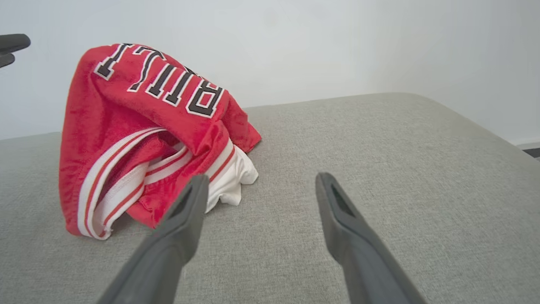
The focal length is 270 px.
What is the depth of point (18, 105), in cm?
62.9
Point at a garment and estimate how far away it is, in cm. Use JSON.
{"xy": [140, 132], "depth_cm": 23.8}
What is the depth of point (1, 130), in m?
0.656
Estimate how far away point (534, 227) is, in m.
0.216
